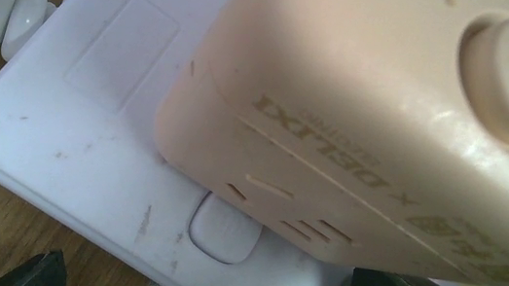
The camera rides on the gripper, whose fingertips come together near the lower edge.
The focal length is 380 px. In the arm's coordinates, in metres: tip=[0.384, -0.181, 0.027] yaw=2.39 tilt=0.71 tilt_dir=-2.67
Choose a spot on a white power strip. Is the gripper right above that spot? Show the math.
White power strip: at (57, 129)
Going straight down, the gripper lands at: (204, 276)
Gap right in the picture: about -0.036 m
Gap up in the picture: about 0.032 m
Picture right, in the arm's axes = (cos(yaw), sin(yaw)) = (cos(2.39), sin(2.39)) = (-0.731, 0.683)
Picture up, in the arm's axes = (-sin(yaw), cos(yaw)) = (-0.683, -0.731)
Move = gap right * picture right + gap up * picture up = -0.036 * (-0.731, 0.683) + 0.032 * (-0.683, -0.731) = (0.004, -0.048) m
Goal = tip + move = (0.384, -0.181) + (0.004, -0.048) = (0.388, -0.229) m
Length of the move = sqrt(0.004^2 + (-0.048)^2) = 0.048 m
Lined up (within 0.02 m)? 0.048 >= 0.02, so no
